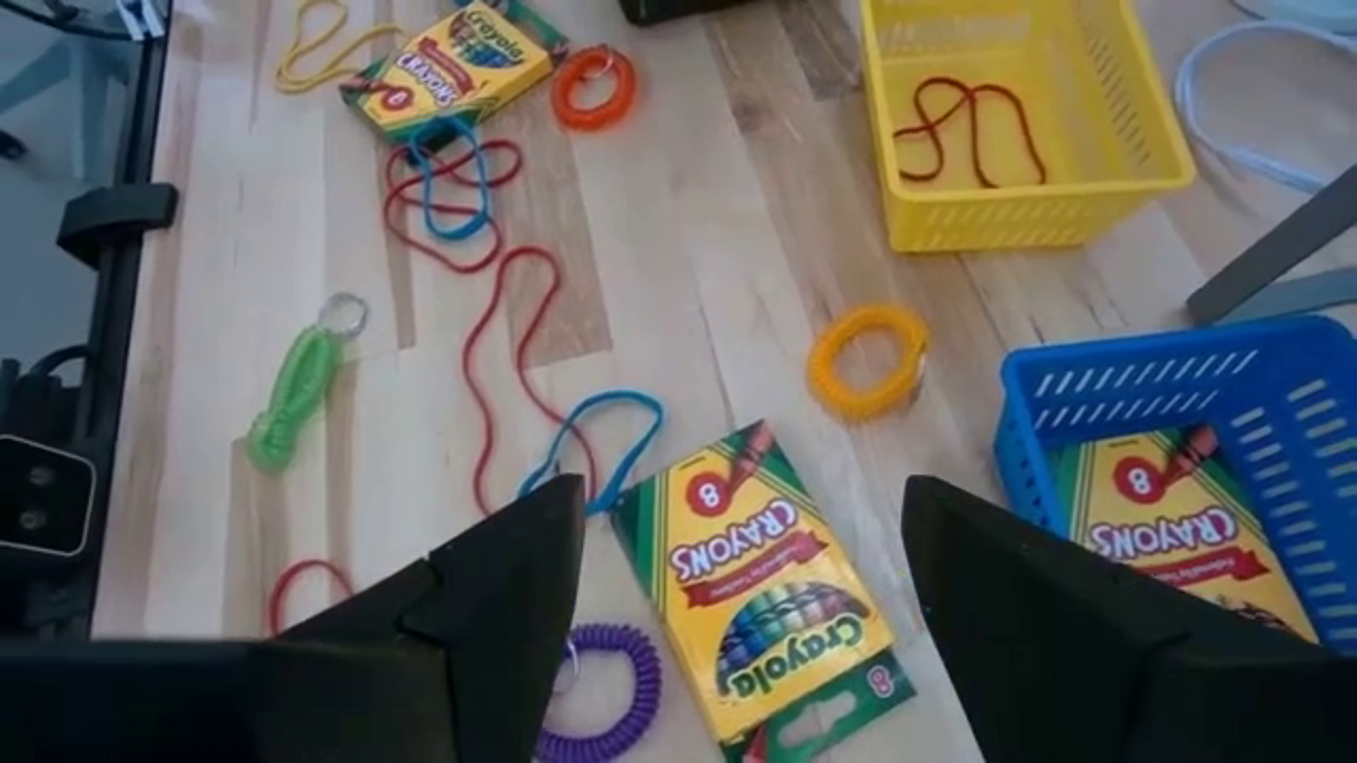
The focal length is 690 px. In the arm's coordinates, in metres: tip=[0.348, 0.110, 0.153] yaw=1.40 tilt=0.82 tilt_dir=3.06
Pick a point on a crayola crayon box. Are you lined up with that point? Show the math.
Crayola crayon box: pixel (774, 624)
Spot straight below the gripper: (748, 625)
Gap right in the image ≈ 0.010 m
Gap up in the image ≈ 0.001 m
Image right, in the arm's axes = (cos(yaw), sin(yaw)) = (cos(1.40), sin(1.40)) = (0.170, 0.985)
Image up, in the arm's axes = (-sin(yaw), cos(yaw)) = (-0.985, 0.170)
Move = gap right · image right + gap up · image up = 0.010 · (0.170, 0.985) + 0.001 · (-0.985, 0.170) = (0.001, 0.010) m
Target = tip + move = (0.348, 0.110) + (0.001, 0.010) = (0.349, 0.120) m
Length of the move = √(0.001² + 0.010²) = 0.010 m
Lined up (within 0.02 m)? 0.010 < 0.02, so yes
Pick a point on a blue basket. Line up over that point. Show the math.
Blue basket: pixel (1252, 378)
Spot straight below the gripper: (748, 625)
Gap right in the image ≈ 0.184 m
Gap up in the image ≈ 0.078 m
Image right, in the arm's axes = (cos(yaw), sin(yaw)) = (cos(1.40), sin(1.40)) = (0.170, 0.985)
Image up, in the arm's axes = (-sin(yaw), cos(yaw)) = (-0.985, 0.170)
Move = gap right · image right + gap up · image up = 0.184 · (0.170, 0.985) + 0.078 · (-0.985, 0.170) = (-0.046, 0.194) m
Target = tip + move = (0.348, 0.110) + (-0.046, 0.194) = (0.302, 0.304) m
Length of the move = √((-0.046)² + 0.194²) = 0.199 m
Lined up before the move (within 0.02 m)? 0.199 ≥ 0.02, so no
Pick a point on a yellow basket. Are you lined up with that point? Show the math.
Yellow basket: pixel (1056, 49)
Spot straight below the gripper: (748, 625)
Gap right in the image ≈ 0.167 m
Gap up in the image ≈ 0.271 m
Image right, in the arm's axes = (cos(yaw), sin(yaw)) = (cos(1.40), sin(1.40)) = (0.170, 0.985)
Image up, in the arm's axes = (-sin(yaw), cos(yaw)) = (-0.985, 0.170)
Move = gap right · image right + gap up · image up = 0.167 · (0.170, 0.985) + 0.271 · (-0.985, 0.170) = (-0.239, 0.211) m
Target = tip + move = (0.348, 0.110) + (-0.239, 0.211) = (0.109, 0.321) m
Length of the move = √((-0.239)² + 0.211²) = 0.319 m
Lined up (within 0.02 m)? 0.319 ≥ 0.02, so no
